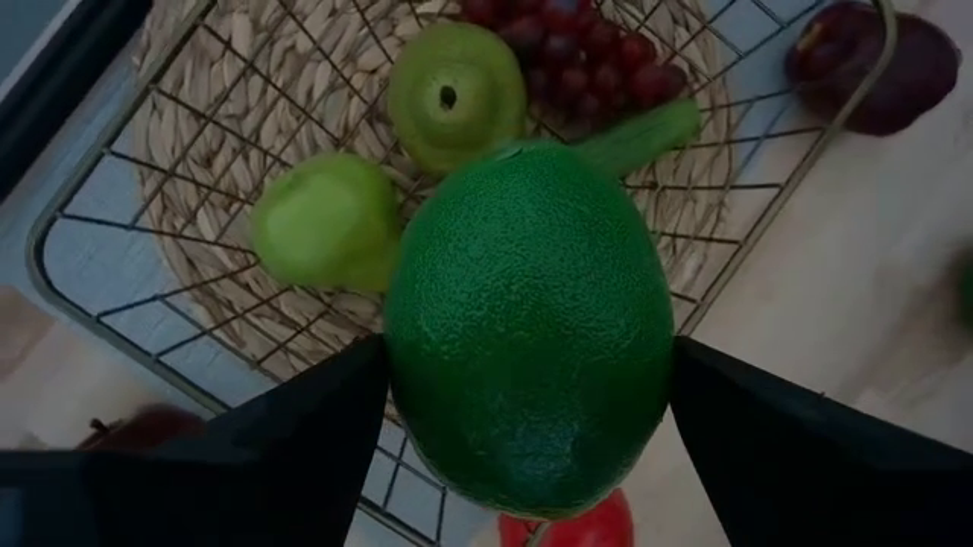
In the gripper frame, how far must I translate up or down so I'm aligned with the green lime? Measure in m. Leave out the unit. Count down as positive. -0.018
hmm, the pear... left of my hand or right? left
How do I reposition the tool tip sideways and up or down so it's aimed at the green fruit? Measure in m. Leave out the unit. Positive means right and down. -0.091, -0.001
